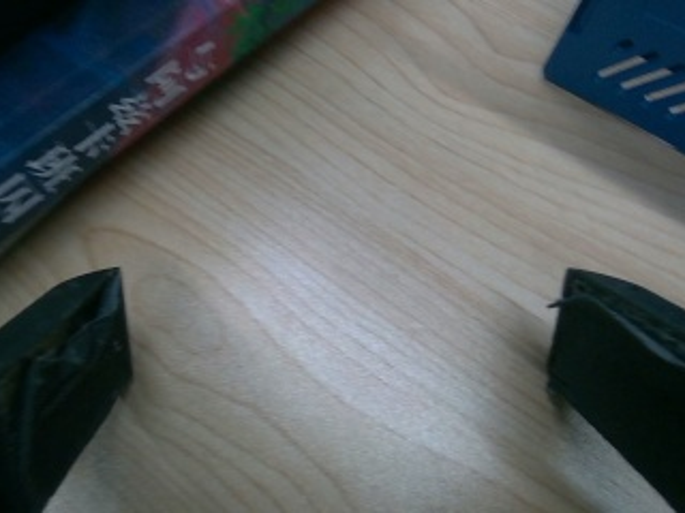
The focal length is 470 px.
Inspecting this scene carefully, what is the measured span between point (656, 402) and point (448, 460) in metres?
0.040

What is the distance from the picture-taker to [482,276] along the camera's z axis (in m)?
0.111

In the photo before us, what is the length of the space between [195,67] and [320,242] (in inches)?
1.97

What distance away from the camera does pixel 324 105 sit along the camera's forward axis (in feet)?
0.428

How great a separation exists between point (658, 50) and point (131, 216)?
0.436 ft

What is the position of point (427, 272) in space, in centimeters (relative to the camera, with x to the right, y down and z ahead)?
(1.9, 0.4, 11.1)

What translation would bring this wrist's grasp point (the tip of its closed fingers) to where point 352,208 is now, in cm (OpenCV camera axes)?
(0.4, -1.8, 0.4)

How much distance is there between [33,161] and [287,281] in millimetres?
58

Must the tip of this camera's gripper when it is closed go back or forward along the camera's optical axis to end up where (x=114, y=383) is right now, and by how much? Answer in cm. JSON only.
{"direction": "back", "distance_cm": 3.7}

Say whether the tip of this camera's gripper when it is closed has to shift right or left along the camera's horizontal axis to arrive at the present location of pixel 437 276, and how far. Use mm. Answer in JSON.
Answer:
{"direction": "right", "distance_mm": 24}

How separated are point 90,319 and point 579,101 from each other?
0.447 ft

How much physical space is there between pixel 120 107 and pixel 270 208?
41mm

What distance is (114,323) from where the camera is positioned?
0.241ft

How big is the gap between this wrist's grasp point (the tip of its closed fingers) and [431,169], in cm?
4.0

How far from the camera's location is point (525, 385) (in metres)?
0.101

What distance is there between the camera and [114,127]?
0.312 feet

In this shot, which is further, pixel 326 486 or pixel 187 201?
pixel 187 201

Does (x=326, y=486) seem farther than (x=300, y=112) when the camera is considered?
No

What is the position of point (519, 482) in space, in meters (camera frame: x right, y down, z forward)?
(0.034, 0.044, 0.093)

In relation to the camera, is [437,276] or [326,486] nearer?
[326,486]

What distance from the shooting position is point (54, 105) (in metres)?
0.085

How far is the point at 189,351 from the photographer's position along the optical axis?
0.323ft

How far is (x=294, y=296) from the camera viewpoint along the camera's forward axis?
10.6cm

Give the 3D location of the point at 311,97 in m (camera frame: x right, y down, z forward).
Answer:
(-0.009, -0.045, 0.132)

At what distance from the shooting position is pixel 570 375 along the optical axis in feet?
0.272
